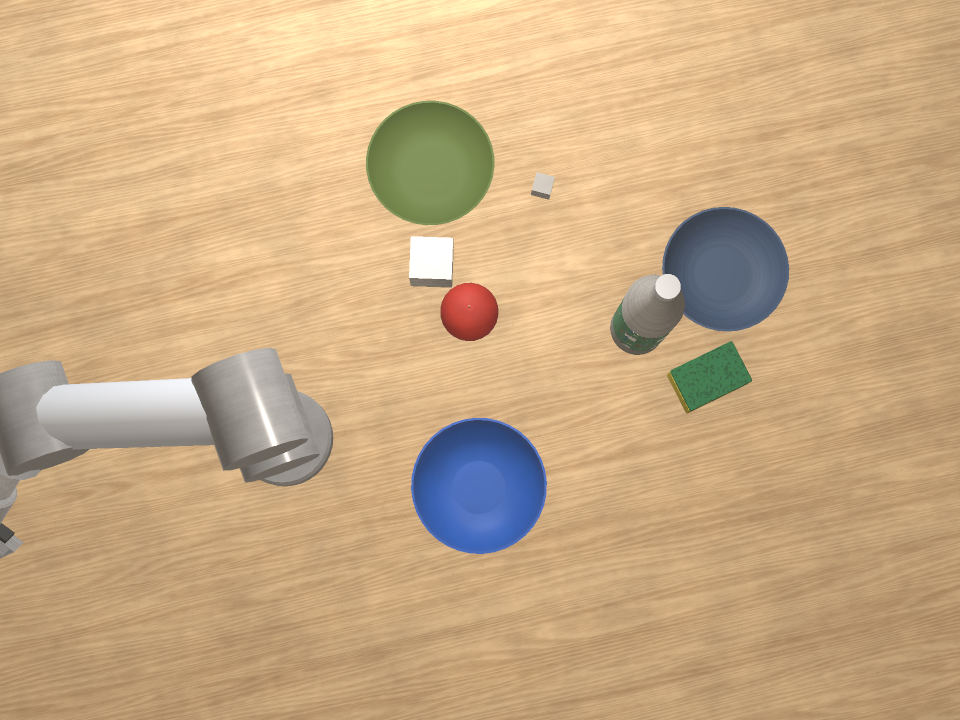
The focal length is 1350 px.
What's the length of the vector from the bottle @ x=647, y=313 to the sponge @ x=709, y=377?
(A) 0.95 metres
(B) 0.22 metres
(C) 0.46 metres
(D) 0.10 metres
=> (B)
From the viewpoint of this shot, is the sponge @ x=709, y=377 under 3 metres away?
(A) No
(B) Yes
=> (B)
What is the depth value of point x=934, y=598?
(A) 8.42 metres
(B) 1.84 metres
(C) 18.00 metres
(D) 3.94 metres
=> (B)
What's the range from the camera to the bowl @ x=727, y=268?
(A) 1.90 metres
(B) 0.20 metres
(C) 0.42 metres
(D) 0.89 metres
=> (A)
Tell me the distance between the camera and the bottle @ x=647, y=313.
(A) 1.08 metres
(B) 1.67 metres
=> (B)
